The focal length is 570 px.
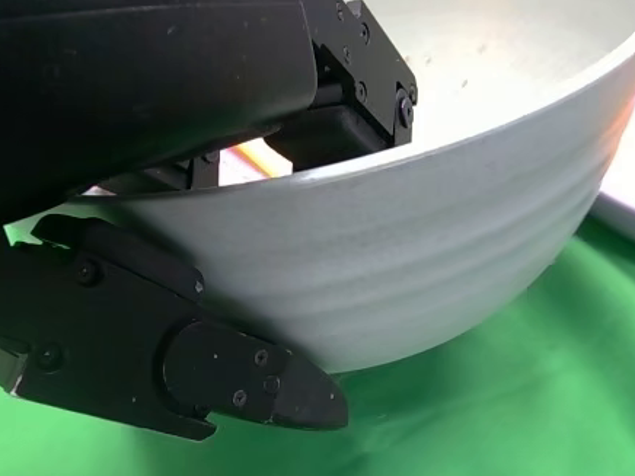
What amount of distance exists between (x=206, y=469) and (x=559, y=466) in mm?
101

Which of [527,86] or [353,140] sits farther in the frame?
[527,86]

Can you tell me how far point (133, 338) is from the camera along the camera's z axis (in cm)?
9.6

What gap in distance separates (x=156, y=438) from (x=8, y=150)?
0.131 m

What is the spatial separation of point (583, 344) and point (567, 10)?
123 mm

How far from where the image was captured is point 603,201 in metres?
0.250

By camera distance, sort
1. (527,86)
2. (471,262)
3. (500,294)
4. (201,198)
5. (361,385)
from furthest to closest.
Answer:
1. (527,86)
2. (361,385)
3. (500,294)
4. (471,262)
5. (201,198)

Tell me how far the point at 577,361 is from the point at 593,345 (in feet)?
0.034

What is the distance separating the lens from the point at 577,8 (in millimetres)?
208

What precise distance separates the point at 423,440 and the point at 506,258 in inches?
2.51

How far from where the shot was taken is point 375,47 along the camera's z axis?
5.80 inches

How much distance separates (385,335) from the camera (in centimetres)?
14.6

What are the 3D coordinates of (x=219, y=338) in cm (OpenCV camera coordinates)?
(-1.9, 1.9, 10.8)

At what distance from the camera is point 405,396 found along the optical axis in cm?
18.2

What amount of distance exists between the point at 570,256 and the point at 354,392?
4.53 inches

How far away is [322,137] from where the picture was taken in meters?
0.139

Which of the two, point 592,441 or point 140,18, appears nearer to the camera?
point 140,18

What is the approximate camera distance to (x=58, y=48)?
6.9 centimetres

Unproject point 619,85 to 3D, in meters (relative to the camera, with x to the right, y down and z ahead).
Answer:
(0.066, -0.033, 0.124)

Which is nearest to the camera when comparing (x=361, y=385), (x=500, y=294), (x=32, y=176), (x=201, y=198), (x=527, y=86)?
(x=32, y=176)

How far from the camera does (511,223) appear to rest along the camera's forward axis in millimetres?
129

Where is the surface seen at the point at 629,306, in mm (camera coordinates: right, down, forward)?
(116, 25, 208)

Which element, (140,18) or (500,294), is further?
(500,294)
